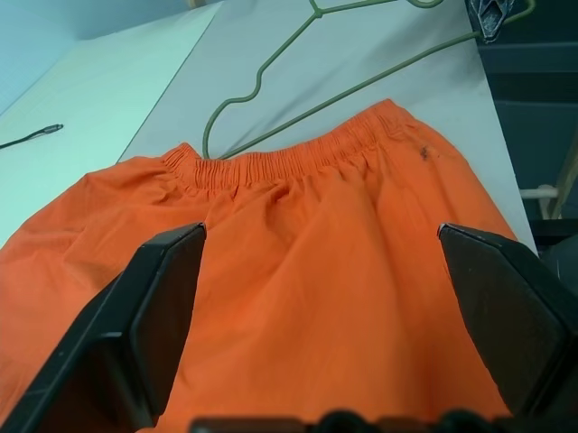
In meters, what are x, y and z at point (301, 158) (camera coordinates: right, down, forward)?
(0.009, -0.049, 0.297)

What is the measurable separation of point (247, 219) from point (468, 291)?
186 millimetres

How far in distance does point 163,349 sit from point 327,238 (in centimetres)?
15.6

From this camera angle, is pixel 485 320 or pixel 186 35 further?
pixel 186 35

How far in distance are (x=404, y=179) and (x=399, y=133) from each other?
0.150ft

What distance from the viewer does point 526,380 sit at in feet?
0.222

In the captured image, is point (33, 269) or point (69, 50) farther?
point (69, 50)

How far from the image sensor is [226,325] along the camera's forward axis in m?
0.210

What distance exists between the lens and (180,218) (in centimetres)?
28.5

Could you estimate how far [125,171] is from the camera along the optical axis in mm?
329

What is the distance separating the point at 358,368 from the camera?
16.9cm

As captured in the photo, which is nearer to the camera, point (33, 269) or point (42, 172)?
point (33, 269)

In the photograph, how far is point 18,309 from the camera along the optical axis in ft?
0.926

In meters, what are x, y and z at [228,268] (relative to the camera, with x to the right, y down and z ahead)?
(-0.041, 0.034, 0.237)

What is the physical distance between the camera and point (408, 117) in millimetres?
266

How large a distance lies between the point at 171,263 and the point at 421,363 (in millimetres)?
137

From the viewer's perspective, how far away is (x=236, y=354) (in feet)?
0.644

